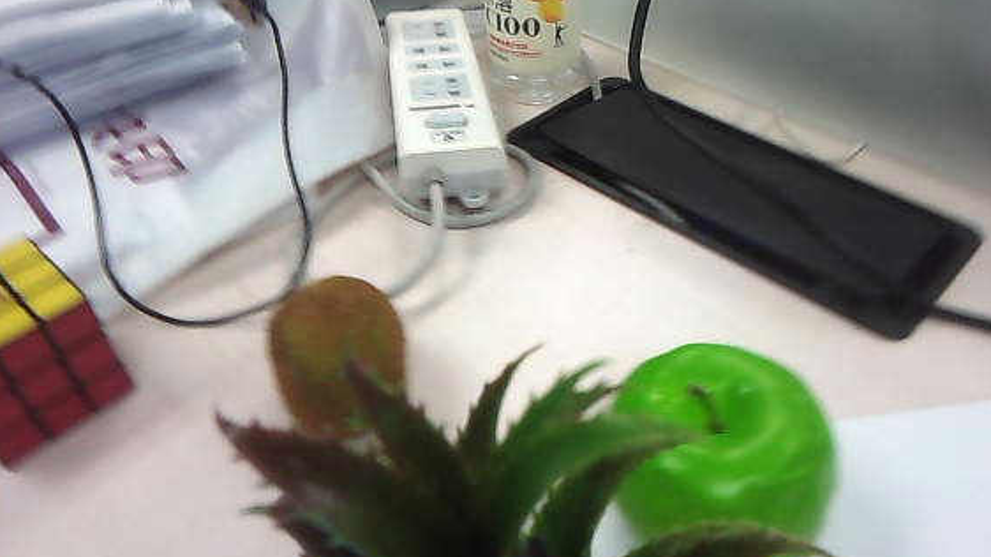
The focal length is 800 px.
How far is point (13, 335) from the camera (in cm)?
30.5
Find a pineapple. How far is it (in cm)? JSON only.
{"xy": [447, 545], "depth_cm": 9.7}
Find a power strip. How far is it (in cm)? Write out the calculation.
Pixel: (447, 134)
Edge pixels: (394, 114), (489, 106)
Apparent size = sqrt((489 - 394)**2 + (114 - 106)**2) = 95 px
Physical size ~ 5.4 cm
Distance = focal length * physical size / apparent size = 800 * 5.4 / 95 = 45.5 cm
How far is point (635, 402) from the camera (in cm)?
27.4
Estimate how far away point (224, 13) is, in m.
0.479
